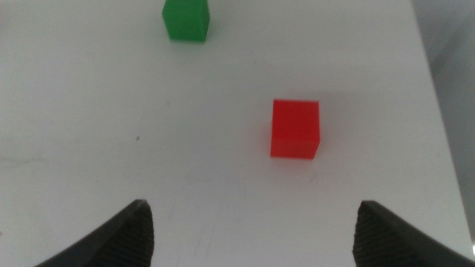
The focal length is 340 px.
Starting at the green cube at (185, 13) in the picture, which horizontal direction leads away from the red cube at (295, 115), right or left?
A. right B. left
B
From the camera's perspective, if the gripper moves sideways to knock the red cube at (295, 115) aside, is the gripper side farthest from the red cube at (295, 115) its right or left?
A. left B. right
A
